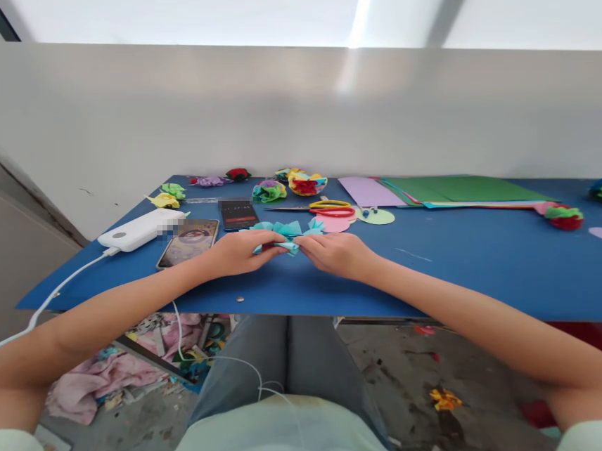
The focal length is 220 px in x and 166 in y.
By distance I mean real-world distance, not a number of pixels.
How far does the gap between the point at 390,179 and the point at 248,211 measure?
0.509 m

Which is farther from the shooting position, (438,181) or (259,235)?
(438,181)

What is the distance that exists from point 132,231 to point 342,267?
14.18 inches

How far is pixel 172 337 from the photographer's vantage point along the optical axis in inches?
32.71

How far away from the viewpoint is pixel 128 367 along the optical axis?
29.86 inches

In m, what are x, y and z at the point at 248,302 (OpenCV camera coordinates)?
(-0.069, 0.135, 0.280)

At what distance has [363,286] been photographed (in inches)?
12.57

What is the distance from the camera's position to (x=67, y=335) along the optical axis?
0.185m

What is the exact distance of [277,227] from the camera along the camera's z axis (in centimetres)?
41.3

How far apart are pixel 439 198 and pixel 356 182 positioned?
0.725 feet

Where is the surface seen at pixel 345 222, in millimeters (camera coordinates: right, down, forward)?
(91, -8, 495)

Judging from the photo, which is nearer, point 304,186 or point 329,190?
point 304,186

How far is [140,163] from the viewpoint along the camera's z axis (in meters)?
0.666

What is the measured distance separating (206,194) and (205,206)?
8.5cm

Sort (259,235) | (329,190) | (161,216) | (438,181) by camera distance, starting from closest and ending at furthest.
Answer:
(259,235)
(161,216)
(329,190)
(438,181)

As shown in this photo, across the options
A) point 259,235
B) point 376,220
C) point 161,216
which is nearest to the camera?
point 259,235

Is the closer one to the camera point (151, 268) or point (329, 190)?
point (151, 268)

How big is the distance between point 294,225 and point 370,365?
101.1cm

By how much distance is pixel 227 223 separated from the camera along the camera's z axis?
1.445 ft

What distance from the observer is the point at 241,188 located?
0.656 m

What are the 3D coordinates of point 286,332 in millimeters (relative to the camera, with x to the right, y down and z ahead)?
(-38, 369, 553)

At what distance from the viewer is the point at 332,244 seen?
28.9 cm

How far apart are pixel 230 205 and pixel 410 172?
2.006 ft
